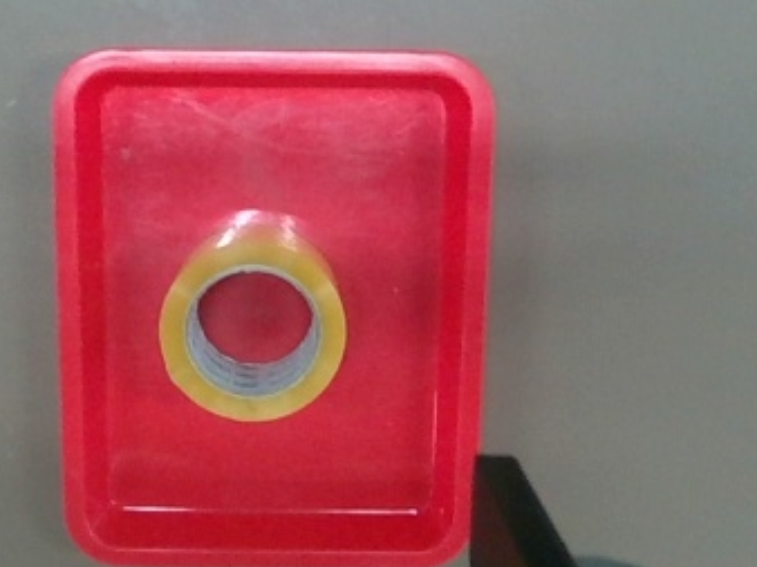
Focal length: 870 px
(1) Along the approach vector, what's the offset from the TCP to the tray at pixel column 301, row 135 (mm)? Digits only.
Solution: 392
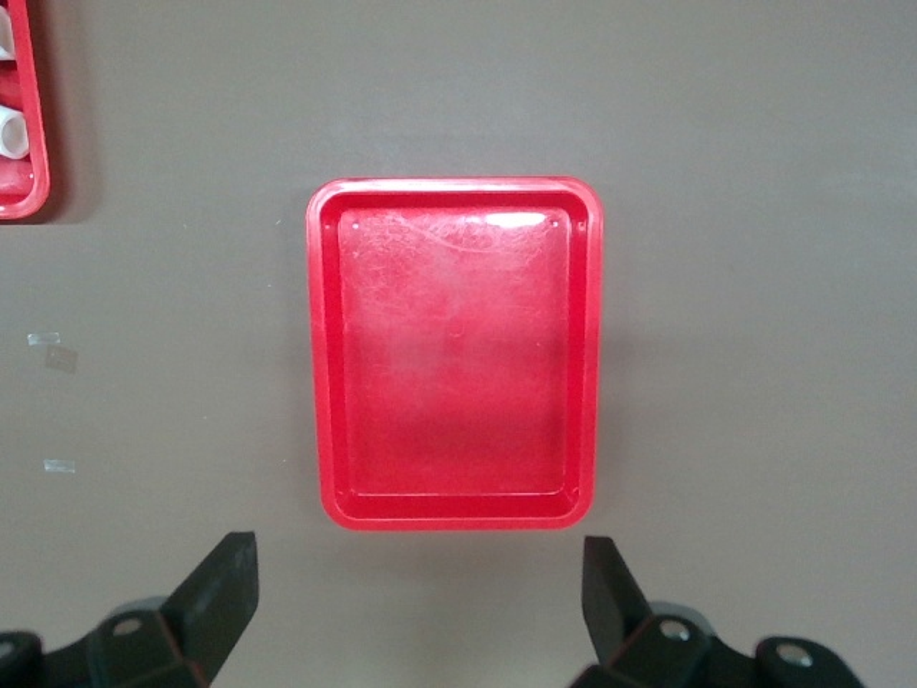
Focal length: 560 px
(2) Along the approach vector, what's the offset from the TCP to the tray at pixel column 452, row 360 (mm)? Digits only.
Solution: 381
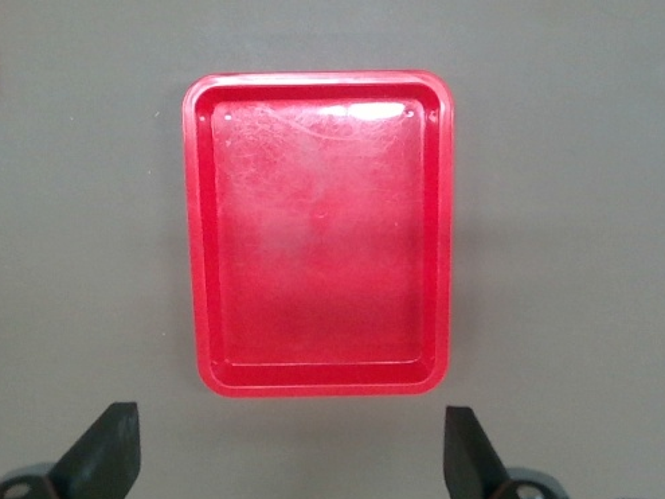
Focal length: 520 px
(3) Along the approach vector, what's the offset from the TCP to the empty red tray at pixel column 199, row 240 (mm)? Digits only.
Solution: 363
